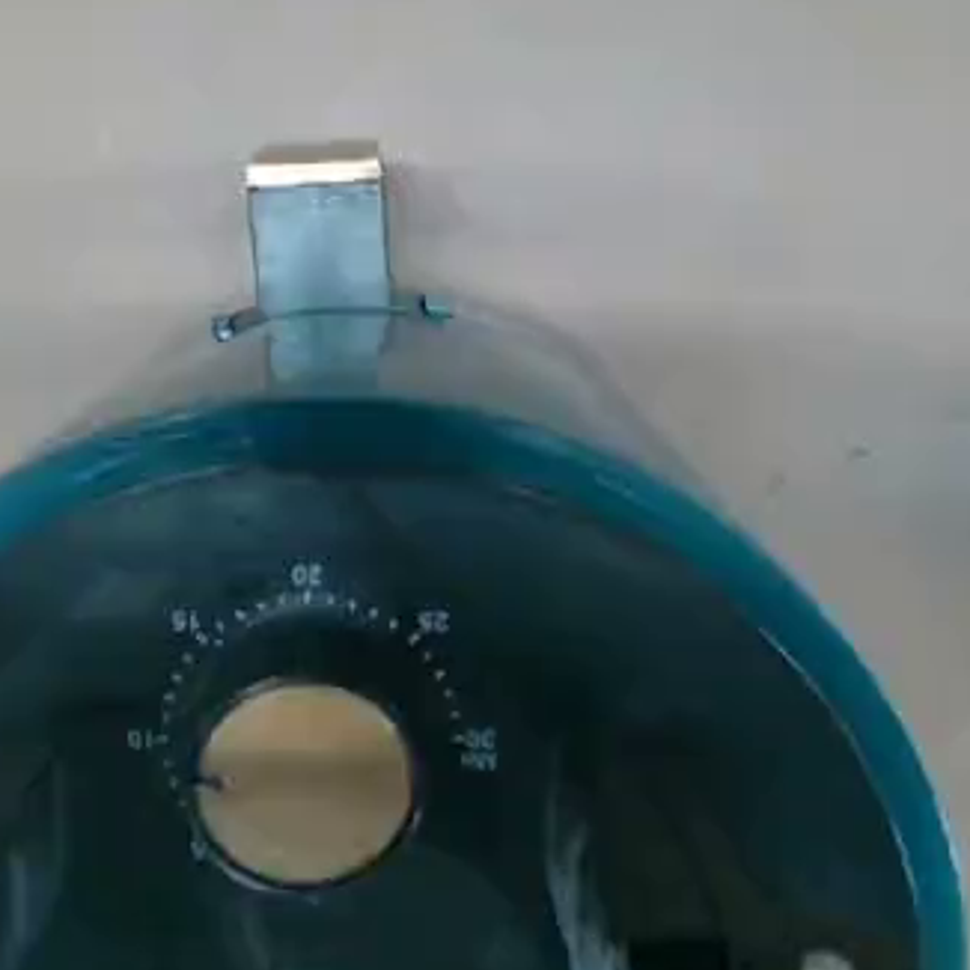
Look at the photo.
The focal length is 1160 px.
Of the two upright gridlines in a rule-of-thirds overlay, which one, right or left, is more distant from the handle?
right
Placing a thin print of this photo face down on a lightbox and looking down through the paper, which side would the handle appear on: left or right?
right
